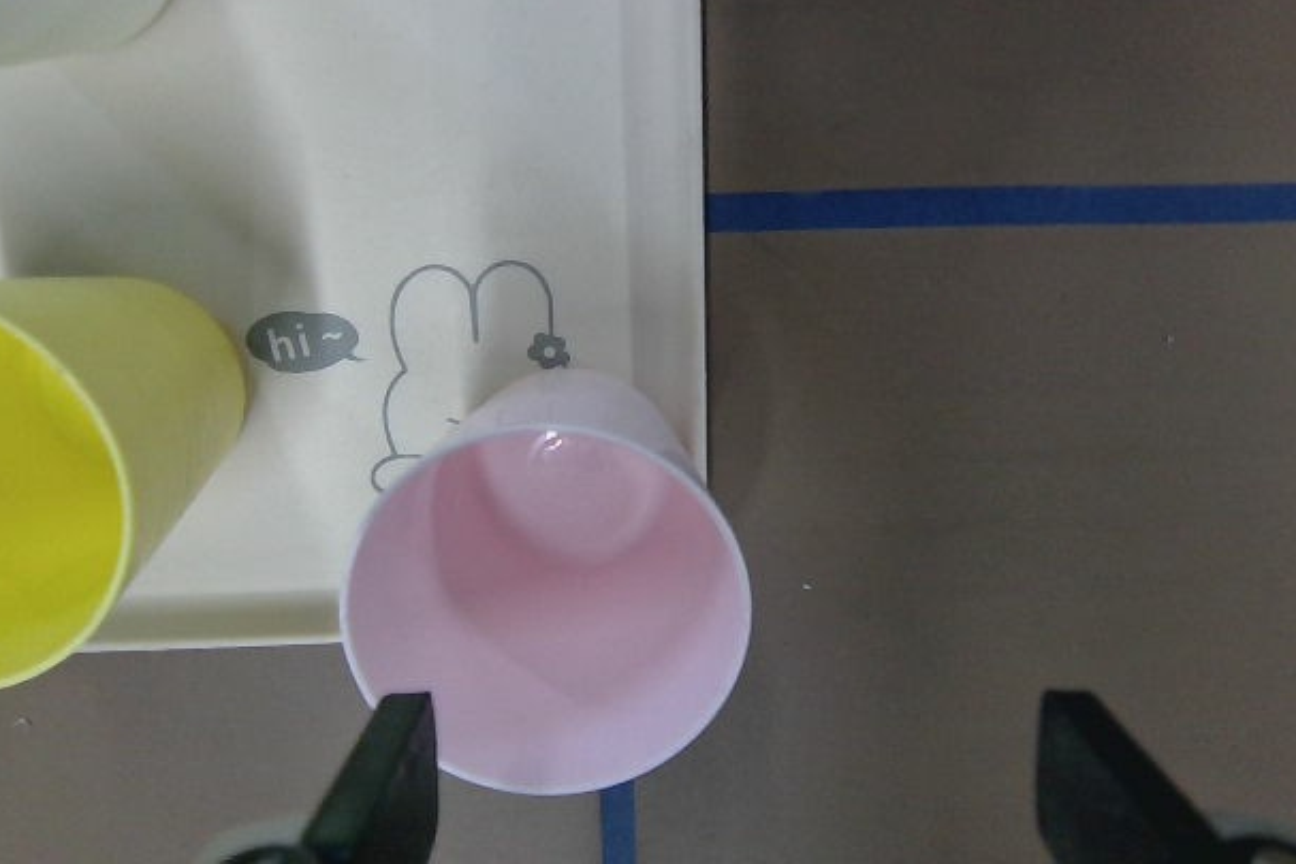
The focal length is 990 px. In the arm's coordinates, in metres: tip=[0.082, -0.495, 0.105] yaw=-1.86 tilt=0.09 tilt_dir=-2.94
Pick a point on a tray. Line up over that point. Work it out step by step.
Tray: at (400, 129)
Going straight down, the gripper lands at: (728, 624)
Gap right in the image ≈ -0.073 m
Gap up in the image ≈ 0.097 m
Image right, in the arm's axes = (cos(yaw), sin(yaw)) = (cos(-1.86), sin(-1.86)) = (-0.285, -0.958)
Image up, in the arm's axes = (-sin(yaw), cos(yaw)) = (0.958, -0.285)
Move = gap right × image right + gap up × image up = -0.073 × (-0.285, -0.958) + 0.097 × (0.958, -0.285) = (0.114, 0.042) m
Target = tip + move = (0.082, -0.495) + (0.114, 0.042) = (0.196, -0.453) m
Distance to move = √(0.114² + 0.042²) = 0.121 m
Lined up before the move (within 0.02 m)? 0.121 ≥ 0.02, so no
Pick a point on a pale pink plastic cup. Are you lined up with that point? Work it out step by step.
Pale pink plastic cup: at (547, 577)
Going straight down, the gripper lands at: (728, 624)
Gap right in the image ≈ -0.042 m
Gap up in the image ≈ -0.021 m (measured in the arm's xy plane; from this camera angle, the point appears above the landing spot)
Image right, in the arm's axes = (cos(yaw), sin(yaw)) = (cos(-1.86), sin(-1.86)) = (-0.285, -0.958)
Image up, in the arm's axes = (-sin(yaw), cos(yaw)) = (0.958, -0.285)
Move = gap right × image right + gap up × image up = -0.042 × (-0.285, -0.958) + (-0.021) × (0.958, -0.285) = (-0.008, 0.046) m
Target = tip + move = (0.082, -0.495) + (-0.008, 0.046) = (0.074, -0.449) m
Distance to move = √((-0.008)² + 0.046²) = 0.047 m
Lined up (within 0.02 m)? 0.047 ≥ 0.02, so no
